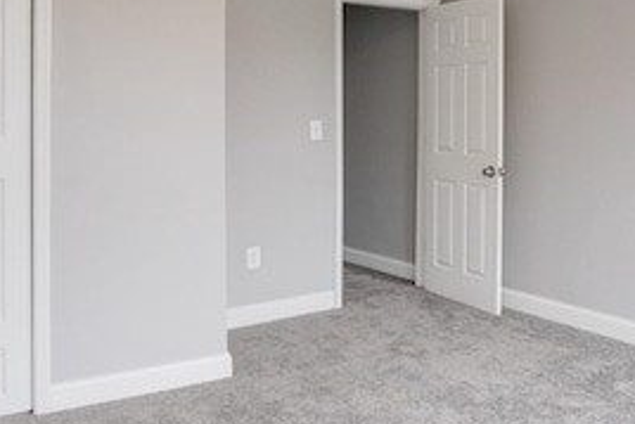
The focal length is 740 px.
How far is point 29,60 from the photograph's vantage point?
3.08m

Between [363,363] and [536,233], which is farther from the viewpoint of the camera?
[536,233]

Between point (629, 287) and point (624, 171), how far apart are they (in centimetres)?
64

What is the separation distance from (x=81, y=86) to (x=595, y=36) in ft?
9.24

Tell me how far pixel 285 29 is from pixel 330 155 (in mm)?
861

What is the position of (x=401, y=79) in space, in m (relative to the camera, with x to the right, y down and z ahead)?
(0.65, -1.02, 5.50)

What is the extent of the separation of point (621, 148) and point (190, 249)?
240 centimetres

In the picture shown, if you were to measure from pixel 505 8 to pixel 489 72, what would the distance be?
489 millimetres

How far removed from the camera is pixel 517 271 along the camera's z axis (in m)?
4.72

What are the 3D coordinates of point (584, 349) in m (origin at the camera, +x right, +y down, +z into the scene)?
(1.42, 0.72, 3.97)

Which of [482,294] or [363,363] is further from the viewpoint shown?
[482,294]

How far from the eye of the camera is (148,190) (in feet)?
11.2

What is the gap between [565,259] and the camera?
4412mm

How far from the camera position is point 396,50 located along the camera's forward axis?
5.52m

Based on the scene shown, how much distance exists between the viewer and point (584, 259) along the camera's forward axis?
4.30 meters

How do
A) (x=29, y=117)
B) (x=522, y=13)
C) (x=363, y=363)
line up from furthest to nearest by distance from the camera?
(x=522, y=13), (x=363, y=363), (x=29, y=117)

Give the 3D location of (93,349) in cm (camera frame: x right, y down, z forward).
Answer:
(-97, 58, 336)

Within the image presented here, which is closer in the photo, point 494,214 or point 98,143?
point 98,143

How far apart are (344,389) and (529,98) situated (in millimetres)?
2219

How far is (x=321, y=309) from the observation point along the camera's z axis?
4.79 meters

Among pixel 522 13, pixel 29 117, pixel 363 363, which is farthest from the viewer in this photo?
pixel 522 13

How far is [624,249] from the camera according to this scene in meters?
4.07

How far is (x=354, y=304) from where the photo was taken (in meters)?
4.91
